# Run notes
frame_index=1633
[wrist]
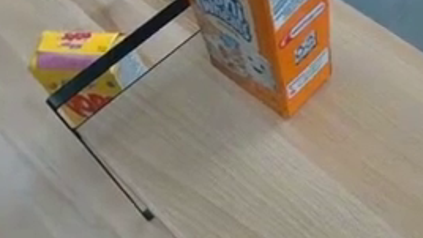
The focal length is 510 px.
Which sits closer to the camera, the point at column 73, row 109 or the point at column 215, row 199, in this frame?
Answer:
the point at column 215, row 199
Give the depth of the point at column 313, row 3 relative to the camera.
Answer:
roughly 26.6cm
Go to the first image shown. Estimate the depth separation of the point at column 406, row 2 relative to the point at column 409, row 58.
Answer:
roughly 136.0cm
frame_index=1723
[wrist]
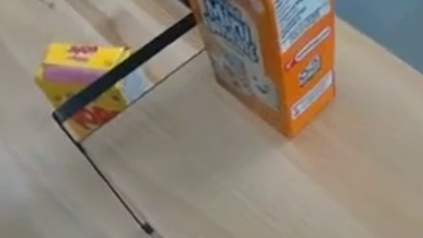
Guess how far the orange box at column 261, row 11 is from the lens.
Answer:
roughly 23.9cm
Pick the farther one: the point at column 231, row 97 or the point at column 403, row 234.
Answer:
the point at column 231, row 97
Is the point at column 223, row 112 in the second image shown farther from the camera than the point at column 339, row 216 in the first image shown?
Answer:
yes
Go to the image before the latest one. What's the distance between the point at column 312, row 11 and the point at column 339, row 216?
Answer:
roughly 11.3cm
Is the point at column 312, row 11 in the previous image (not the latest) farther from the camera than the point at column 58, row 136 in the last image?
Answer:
no
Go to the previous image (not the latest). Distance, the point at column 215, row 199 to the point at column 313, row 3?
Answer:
roughly 12.3cm
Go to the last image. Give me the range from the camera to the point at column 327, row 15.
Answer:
roughly 26.7cm
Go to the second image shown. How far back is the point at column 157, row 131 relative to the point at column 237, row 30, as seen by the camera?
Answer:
roughly 7.3cm
